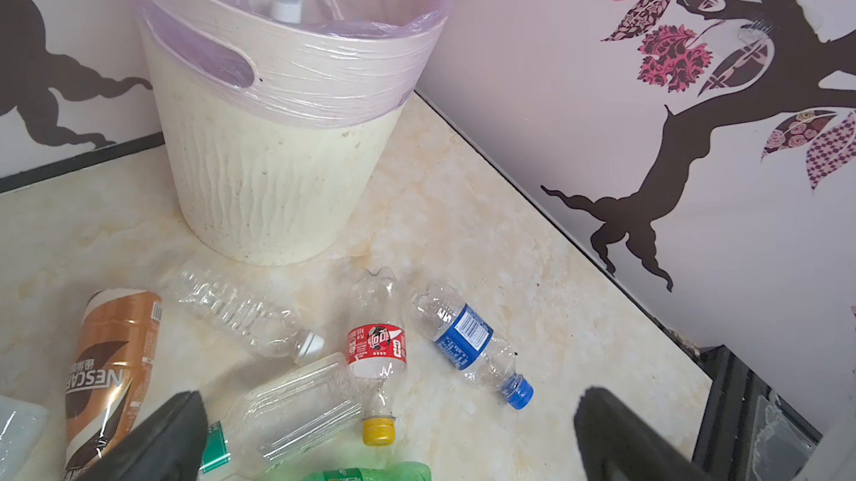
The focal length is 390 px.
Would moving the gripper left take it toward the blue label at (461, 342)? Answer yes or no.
no
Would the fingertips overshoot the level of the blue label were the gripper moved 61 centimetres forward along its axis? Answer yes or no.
yes
